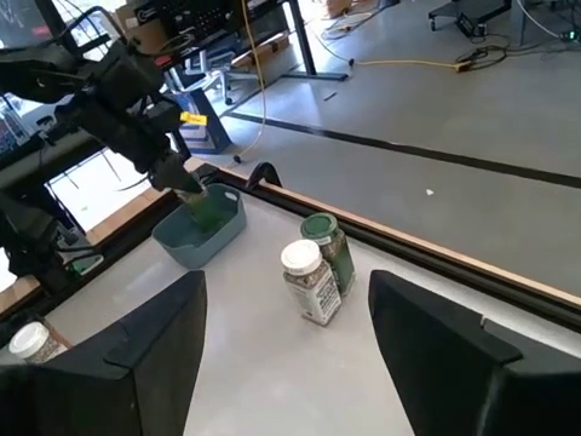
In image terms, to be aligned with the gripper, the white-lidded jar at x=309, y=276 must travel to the left.
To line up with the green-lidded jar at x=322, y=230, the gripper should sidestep right.
